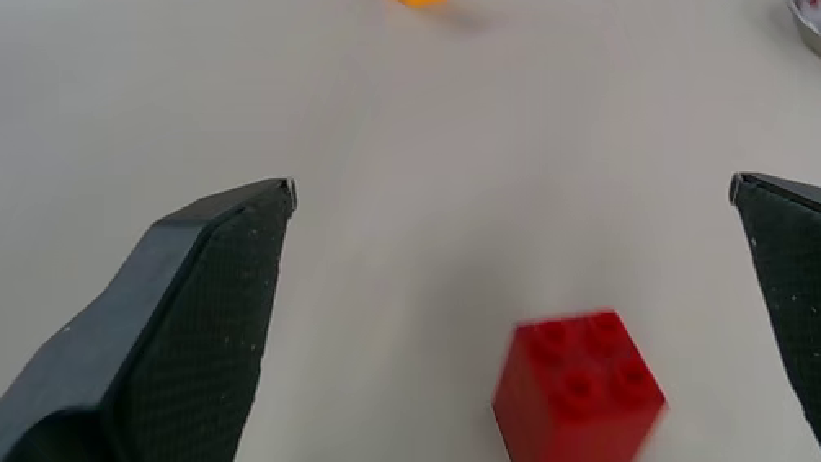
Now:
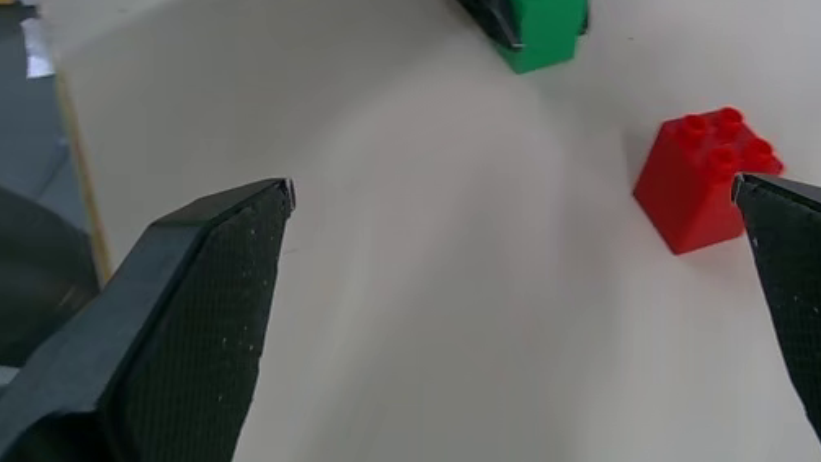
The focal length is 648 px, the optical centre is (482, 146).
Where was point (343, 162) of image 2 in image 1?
hidden
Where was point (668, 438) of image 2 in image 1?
out of view
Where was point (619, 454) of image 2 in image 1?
out of view
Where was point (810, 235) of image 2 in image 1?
on the gripper
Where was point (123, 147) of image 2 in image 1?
out of view
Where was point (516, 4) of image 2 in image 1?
moved
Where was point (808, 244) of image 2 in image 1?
on the gripper
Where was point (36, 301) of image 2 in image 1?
out of view
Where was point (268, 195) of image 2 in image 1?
on the gripper
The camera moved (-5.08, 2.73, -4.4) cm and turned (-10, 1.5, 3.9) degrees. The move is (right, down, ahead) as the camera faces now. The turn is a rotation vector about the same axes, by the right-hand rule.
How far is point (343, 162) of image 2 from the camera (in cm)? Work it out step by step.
Match in image 1: hidden, so can't triangulate
Depth ~ 23.8 cm
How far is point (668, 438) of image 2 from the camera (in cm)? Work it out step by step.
Match in image 1: out of view, so can't triangulate
Depth ~ 17.6 cm
